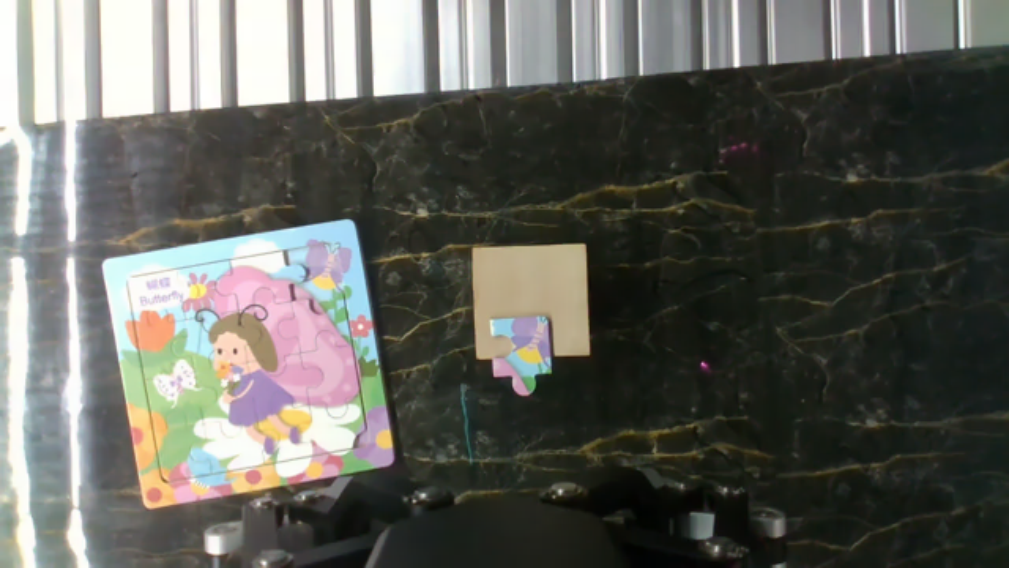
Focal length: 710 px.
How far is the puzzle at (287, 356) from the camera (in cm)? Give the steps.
Physical span ≈ 14.7 cm
Edges: (124, 385), (376, 341)
Span in pixels = √((376 - 124)² + (385 - 341)²) = 256 px
Distance = focal length × physical span / span in pixels = 710 × 14.7 / 256 = 40.8 cm
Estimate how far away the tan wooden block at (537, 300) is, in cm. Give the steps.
Physical span ≈ 5.7 cm
Edges: (473, 303), (587, 299)
Span in pixels = √((587 - 473)² + (303 - 299)²) = 114 px
Distance = focal length × physical span / span in pixels = 710 × 5.7 / 114 = 35.5 cm
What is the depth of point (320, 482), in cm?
41.4
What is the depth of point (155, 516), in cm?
41.4
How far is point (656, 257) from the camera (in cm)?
42.0
